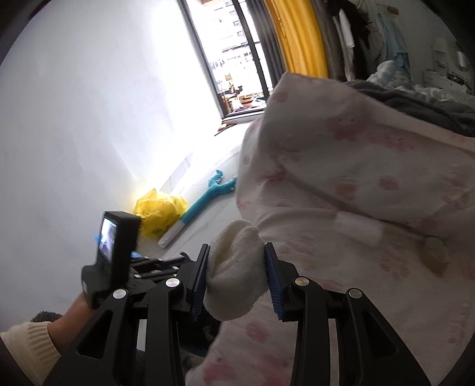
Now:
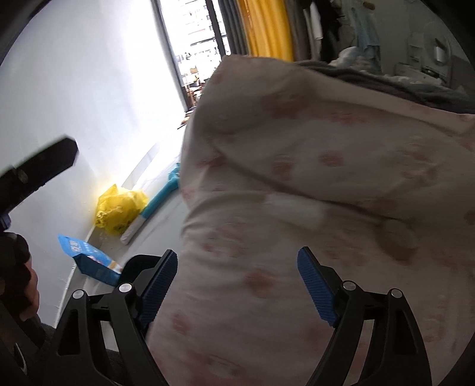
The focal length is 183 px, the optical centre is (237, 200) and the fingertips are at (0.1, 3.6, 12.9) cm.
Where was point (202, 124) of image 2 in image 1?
[267, 140]
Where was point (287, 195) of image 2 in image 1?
[351, 215]
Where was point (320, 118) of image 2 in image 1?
[376, 143]
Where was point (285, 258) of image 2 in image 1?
[350, 270]
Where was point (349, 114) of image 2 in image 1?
[400, 140]
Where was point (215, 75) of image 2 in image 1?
[279, 92]
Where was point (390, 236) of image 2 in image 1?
[430, 251]
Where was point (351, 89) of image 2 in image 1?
[404, 117]
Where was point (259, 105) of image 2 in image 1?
[323, 127]
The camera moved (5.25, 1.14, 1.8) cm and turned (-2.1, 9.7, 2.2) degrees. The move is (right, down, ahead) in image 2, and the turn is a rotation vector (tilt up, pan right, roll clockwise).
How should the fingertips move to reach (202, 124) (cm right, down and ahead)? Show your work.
Match in image 1: (267, 140)
Lens distortion: too large to triangulate
Depth by eye ~ 26.8 cm
Right of the camera ~ -5.6 cm
Down from the camera ~ -12.0 cm
Offset = (right, down, depth) - fingertips = (-5.6, -12.0, 26.8) - (0.1, 3.6, 12.9) = (-5.7, -15.6, 13.9) cm
Between the fingers? no
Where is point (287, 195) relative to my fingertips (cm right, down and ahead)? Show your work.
Match in image 1: (351, 215)
Lens distortion: too large to triangulate
Depth by eye ~ 19.2 cm
Right of the camera ~ 5.4 cm
Down from the camera ~ -0.5 cm
Offset = (right, down, depth) - fingertips = (5.4, -0.5, 19.2) - (0.1, 3.6, 12.9) = (5.3, -4.1, 6.3) cm
Between the fingers? no
